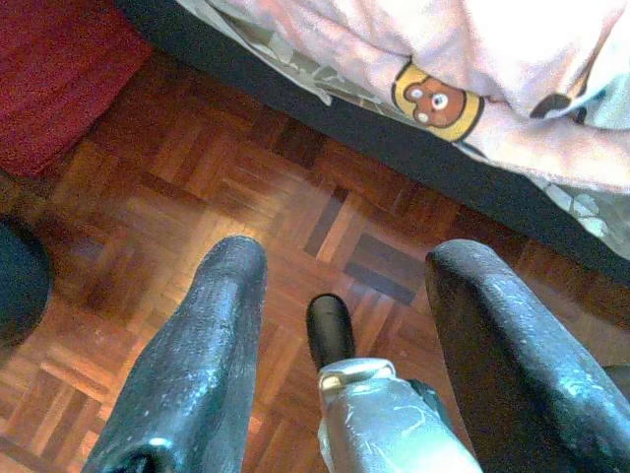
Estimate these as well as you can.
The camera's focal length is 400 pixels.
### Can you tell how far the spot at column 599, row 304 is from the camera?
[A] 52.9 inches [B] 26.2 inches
[B] 26.2 inches

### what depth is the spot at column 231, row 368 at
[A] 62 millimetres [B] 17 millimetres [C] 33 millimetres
[A] 62 millimetres

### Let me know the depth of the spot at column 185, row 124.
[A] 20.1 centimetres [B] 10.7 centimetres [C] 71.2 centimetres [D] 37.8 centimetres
[C] 71.2 centimetres

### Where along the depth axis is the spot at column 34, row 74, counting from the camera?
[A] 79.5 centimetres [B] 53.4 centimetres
[B] 53.4 centimetres

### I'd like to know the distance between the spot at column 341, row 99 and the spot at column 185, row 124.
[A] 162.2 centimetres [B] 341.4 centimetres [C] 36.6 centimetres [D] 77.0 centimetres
[C] 36.6 centimetres

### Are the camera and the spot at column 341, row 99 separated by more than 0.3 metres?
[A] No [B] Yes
[B] Yes

